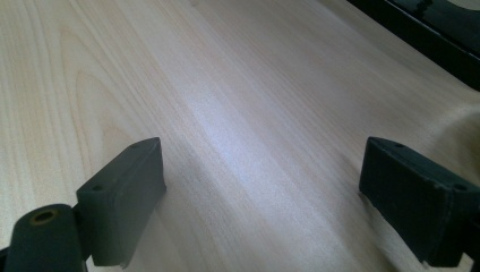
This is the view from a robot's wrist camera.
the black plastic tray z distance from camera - 12.7 cm
